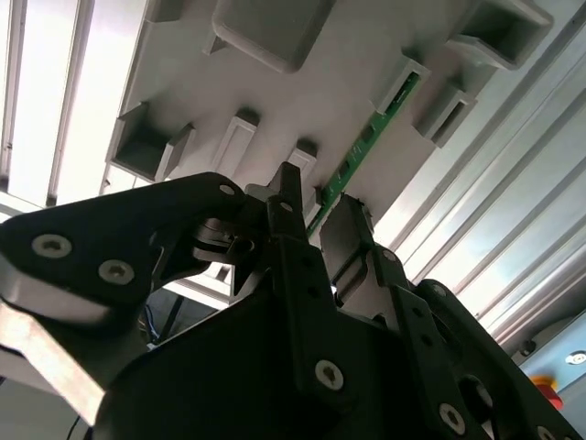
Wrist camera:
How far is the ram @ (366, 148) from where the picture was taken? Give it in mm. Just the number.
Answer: 241
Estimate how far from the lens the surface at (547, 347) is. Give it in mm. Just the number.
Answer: 317
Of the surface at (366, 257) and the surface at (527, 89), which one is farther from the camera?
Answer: surface at (527, 89)
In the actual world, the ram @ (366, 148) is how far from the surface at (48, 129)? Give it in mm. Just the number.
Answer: 238
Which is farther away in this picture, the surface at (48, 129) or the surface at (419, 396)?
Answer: surface at (48, 129)
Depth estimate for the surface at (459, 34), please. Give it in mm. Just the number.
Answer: 218
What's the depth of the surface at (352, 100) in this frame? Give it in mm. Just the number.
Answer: 245
